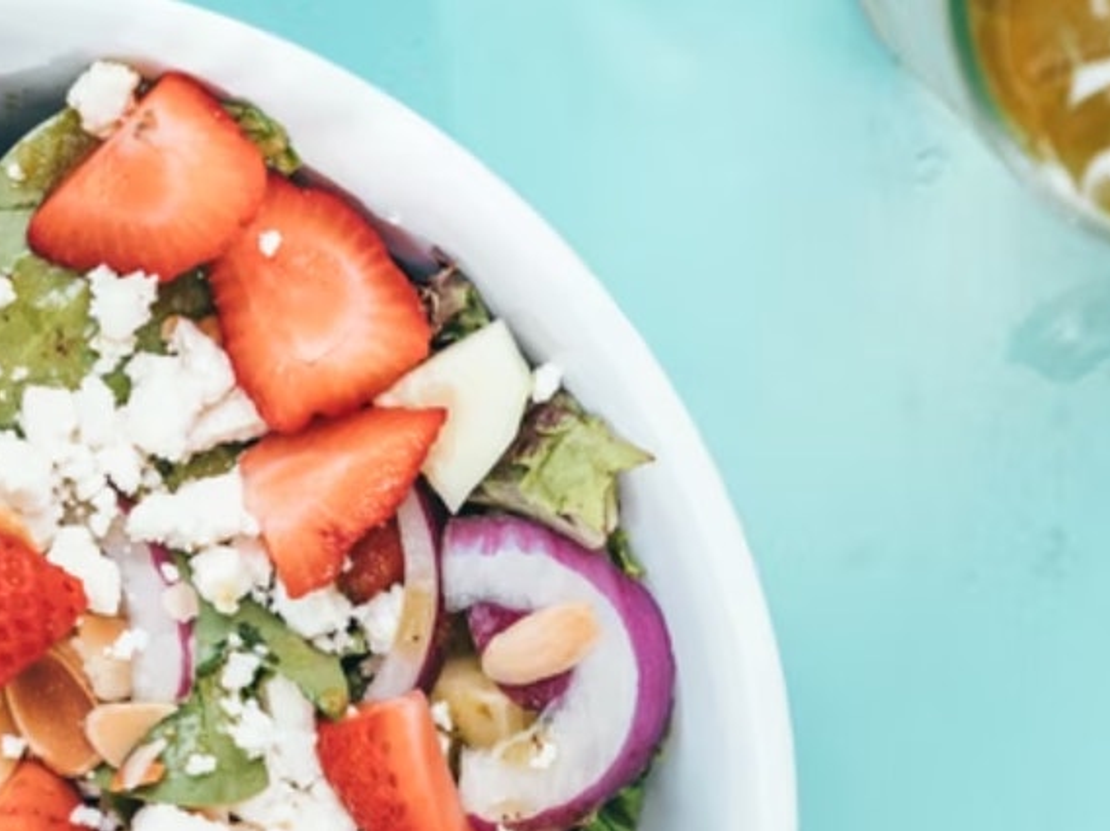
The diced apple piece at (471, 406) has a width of 1.9 cm.
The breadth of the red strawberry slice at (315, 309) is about 2.7 cm.
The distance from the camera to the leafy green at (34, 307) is 60.6 cm.
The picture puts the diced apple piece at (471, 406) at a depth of 60.9 cm.
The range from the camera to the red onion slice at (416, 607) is 61.5 cm.
